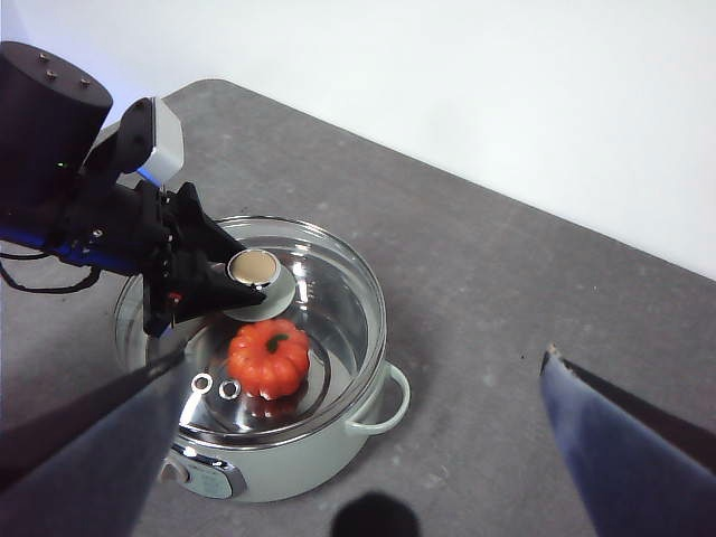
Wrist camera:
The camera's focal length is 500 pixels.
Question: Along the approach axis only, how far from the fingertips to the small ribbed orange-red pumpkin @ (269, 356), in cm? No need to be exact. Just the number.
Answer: 30

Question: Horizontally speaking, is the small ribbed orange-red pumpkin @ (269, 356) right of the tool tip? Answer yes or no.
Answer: No

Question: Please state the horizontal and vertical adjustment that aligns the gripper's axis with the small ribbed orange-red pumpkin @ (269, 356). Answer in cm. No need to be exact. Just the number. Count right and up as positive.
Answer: -9, -18

